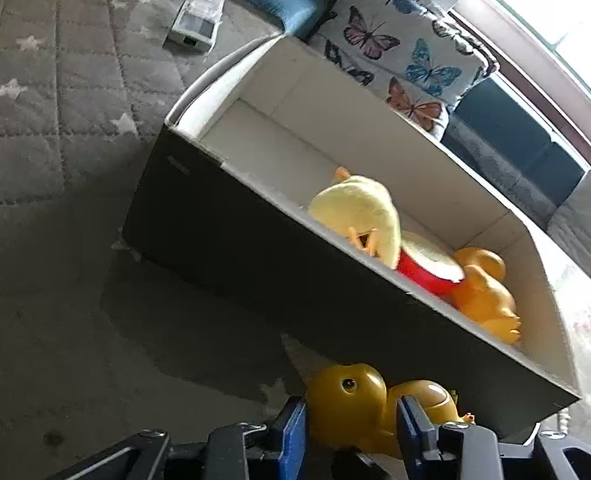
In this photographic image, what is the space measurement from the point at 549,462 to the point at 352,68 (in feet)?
5.11

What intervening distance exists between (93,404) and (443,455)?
0.13 meters

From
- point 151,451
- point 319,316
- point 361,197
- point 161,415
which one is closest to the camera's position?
point 151,451

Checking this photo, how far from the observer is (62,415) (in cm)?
14.1

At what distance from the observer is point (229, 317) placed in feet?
0.70

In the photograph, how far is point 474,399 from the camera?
0.23 meters

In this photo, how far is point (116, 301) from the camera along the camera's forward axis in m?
0.19

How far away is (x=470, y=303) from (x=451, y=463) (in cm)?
20.3

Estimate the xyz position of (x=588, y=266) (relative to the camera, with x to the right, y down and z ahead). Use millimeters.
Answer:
(1365, 85, 1742)

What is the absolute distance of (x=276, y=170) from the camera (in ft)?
1.02

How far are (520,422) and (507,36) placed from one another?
8.177 ft

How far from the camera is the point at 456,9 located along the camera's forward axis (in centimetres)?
210.9

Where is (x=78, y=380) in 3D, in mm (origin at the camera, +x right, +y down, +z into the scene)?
(-88, 52, 153)

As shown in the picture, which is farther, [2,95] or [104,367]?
[2,95]

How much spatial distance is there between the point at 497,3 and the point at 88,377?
2.63 m

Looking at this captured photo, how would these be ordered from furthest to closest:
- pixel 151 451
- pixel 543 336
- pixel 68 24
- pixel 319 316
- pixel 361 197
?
1. pixel 68 24
2. pixel 543 336
3. pixel 361 197
4. pixel 319 316
5. pixel 151 451

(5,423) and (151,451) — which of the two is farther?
(5,423)

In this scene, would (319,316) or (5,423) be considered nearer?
(5,423)

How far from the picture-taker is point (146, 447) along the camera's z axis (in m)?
0.08

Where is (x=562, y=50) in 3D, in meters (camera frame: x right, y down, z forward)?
(1.556, -1.224, 2.159)

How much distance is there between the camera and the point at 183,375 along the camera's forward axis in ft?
0.59

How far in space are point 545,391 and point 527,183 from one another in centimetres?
186.9

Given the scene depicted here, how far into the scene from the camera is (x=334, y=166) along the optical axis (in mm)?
356
